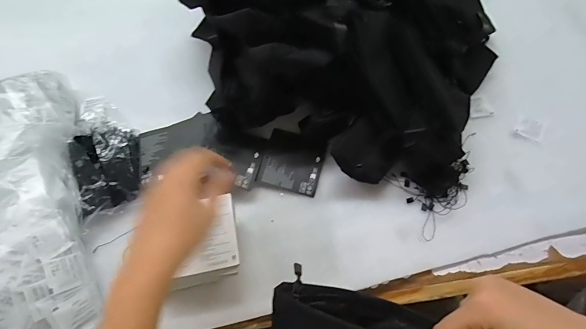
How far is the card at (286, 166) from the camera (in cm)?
48.9
